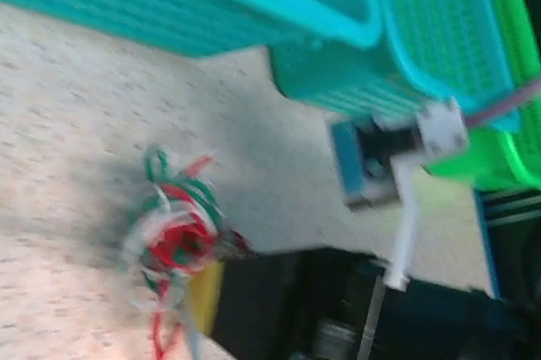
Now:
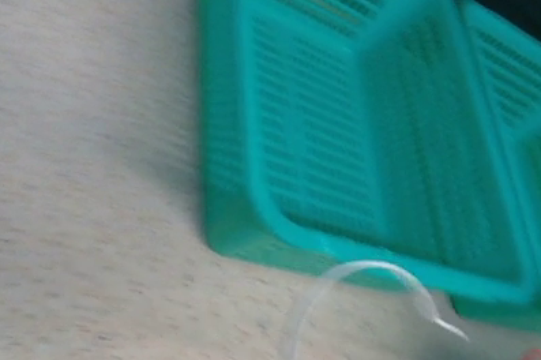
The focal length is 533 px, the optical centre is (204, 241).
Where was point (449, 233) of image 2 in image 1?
out of view
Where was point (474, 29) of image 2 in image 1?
out of view
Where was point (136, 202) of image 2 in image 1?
out of view
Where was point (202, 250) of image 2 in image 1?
out of view
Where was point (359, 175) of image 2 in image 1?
out of view
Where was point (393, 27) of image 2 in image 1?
out of view
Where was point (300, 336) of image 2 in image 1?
[62, 116]
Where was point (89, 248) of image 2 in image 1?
out of view
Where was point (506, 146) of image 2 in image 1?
out of view
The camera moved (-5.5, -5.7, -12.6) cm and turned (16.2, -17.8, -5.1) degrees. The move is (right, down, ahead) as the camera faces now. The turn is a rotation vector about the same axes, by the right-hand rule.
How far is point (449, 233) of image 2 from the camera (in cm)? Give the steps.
Same point in image 1: out of view, so can't triangulate
Depth ≈ 44.3 cm
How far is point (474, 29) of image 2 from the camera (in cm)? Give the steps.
Same point in image 1: out of view, so can't triangulate
Depth ≈ 55.3 cm
